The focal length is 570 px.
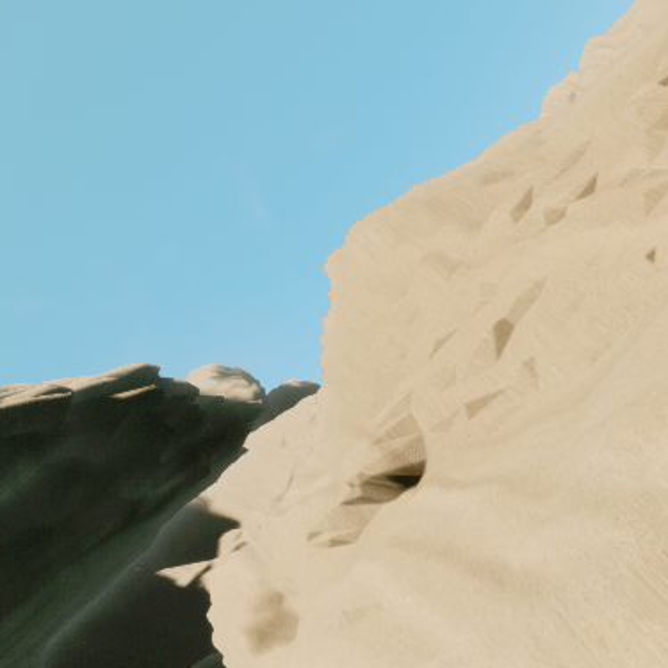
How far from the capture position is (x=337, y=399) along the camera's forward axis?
6.94 metres

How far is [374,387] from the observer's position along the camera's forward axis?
6.15 meters

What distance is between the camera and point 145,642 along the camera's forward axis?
5170 centimetres

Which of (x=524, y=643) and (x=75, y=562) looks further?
(x=75, y=562)

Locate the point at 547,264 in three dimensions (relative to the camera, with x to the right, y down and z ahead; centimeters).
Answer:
(162, -51, 419)

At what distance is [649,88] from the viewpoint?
4.20 metres

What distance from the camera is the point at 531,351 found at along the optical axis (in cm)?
405

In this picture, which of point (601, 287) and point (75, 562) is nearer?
point (601, 287)

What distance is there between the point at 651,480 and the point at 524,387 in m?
2.05

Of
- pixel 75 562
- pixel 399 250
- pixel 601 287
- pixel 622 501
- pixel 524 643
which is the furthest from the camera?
pixel 75 562

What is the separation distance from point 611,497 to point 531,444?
0.99 m

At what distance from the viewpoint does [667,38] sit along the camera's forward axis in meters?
4.73

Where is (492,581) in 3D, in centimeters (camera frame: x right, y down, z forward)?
(77, 120, 263)

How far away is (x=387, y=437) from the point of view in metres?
4.76

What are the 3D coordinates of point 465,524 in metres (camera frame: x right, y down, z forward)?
(0.75, 1.07, 3.08)

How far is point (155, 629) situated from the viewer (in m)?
53.9

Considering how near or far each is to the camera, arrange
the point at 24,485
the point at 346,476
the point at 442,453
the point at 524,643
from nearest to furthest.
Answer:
the point at 524,643, the point at 442,453, the point at 346,476, the point at 24,485

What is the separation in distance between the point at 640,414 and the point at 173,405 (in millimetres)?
15923

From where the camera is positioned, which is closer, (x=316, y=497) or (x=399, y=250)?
(x=316, y=497)

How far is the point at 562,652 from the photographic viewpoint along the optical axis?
2.19m

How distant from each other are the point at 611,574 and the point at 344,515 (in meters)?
3.26

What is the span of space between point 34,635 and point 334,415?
16.0 meters

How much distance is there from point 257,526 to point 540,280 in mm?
63504
